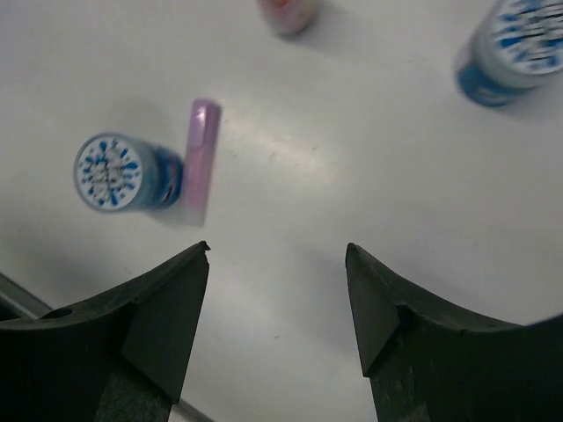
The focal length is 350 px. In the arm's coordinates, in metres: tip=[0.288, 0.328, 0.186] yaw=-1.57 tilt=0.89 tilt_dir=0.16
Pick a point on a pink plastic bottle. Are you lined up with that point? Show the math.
Pink plastic bottle: pixel (288, 17)
Where the gripper would land, going straight down: (319, 230)
Error right in the image ≈ -0.022 m
Error up in the image ≈ 0.174 m
Image right, in the arm's axes = (cos(yaw), sin(yaw)) = (cos(-1.57), sin(-1.57)) = (0.001, -1.000)
Image up, in the arm's axes = (-sin(yaw), cos(yaw)) = (1.000, 0.001)
Move = error right × image right + error up × image up = -0.022 × (0.001, -1.000) + 0.174 × (1.000, 0.001) = (0.174, 0.022) m
New position = tip + move = (0.288, 0.328) + (0.174, 0.022) = (0.462, 0.350) m
Length of the move = √(0.174² + 0.022²) = 0.175 m
Lined up (within 0.02 m)? 0.175 ≥ 0.02, so no
